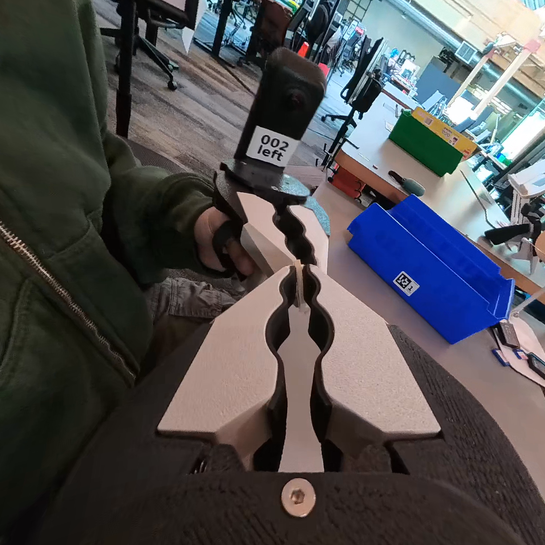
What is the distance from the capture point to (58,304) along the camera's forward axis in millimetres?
218

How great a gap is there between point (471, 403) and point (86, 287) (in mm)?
268

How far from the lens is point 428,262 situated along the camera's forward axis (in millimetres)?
462

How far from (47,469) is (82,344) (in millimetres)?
85

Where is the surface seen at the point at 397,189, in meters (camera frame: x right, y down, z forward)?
(0.311, -0.199, 0.705)

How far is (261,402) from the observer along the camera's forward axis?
0.226 ft

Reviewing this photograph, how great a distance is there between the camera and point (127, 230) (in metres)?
0.33

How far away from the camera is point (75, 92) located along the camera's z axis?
25.2 centimetres

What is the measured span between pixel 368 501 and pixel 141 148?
642 mm

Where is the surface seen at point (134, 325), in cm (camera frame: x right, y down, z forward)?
(-13.9, 5.7, 31.6)

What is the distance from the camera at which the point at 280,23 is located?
3.81 meters

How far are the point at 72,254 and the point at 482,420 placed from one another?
10.09 inches

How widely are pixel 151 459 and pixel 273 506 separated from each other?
0.092ft

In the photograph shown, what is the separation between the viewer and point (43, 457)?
20.2 cm

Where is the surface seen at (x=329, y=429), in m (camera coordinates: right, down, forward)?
(0.015, 0.040, 0.069)

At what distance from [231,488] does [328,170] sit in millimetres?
850

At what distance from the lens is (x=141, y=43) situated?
8.261 ft

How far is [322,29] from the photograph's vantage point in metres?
4.48
